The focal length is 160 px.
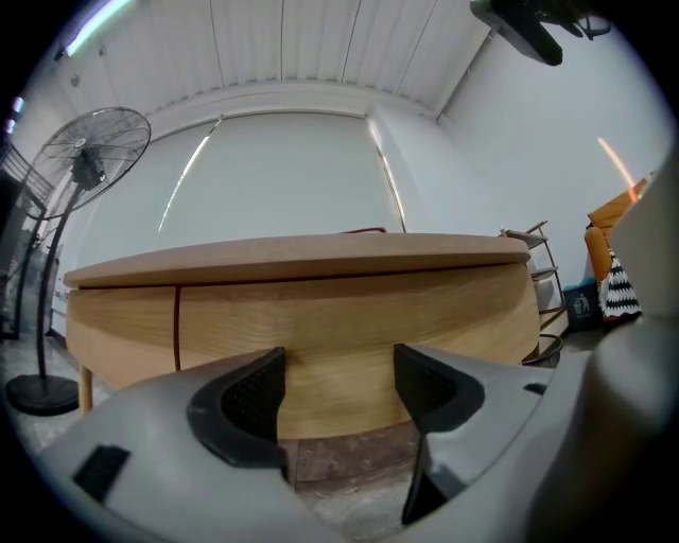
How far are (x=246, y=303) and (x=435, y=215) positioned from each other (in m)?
1.07

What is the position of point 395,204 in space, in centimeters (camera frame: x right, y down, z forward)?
(41.2, -49.6, 113.1)

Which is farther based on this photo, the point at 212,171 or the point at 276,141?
the point at 276,141

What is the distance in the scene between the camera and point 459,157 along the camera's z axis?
1282 millimetres

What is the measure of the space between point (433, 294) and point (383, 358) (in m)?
0.05

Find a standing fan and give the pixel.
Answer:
(96, 147)

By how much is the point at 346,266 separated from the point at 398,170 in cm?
136.3

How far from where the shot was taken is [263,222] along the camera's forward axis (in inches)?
35.40

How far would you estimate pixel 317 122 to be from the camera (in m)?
1.35

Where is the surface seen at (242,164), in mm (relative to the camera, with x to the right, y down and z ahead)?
(-779, -829, 1016)

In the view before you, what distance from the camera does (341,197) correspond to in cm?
105.0

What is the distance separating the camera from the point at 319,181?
1065 mm

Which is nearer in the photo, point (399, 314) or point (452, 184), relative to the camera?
point (399, 314)

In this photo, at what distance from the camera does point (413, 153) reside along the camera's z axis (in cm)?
107.7

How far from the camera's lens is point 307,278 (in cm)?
9.3

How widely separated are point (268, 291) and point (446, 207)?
1.20 metres

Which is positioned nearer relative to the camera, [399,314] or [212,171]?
[399,314]

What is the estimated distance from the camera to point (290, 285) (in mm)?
92
